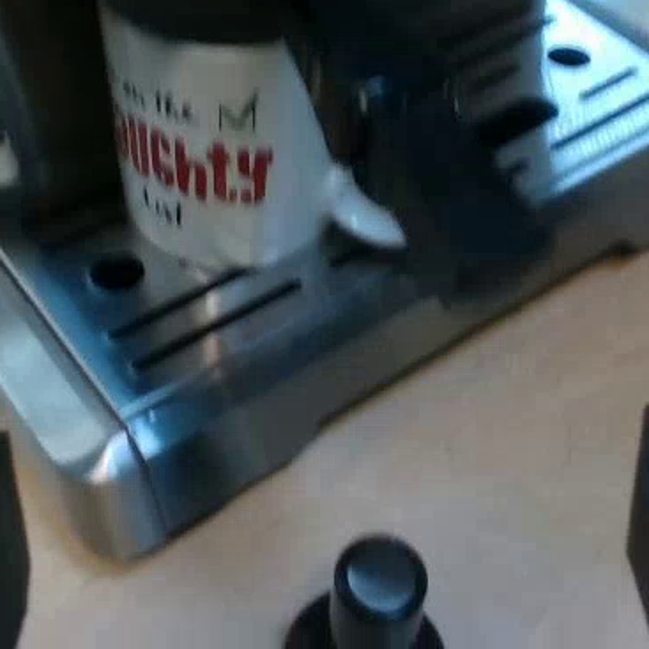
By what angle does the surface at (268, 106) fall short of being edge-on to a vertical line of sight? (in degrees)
3°.
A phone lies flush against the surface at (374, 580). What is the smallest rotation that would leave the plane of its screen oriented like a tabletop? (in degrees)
5°.
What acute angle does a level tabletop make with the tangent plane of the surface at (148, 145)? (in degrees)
89°.
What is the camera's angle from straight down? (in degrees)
40°.
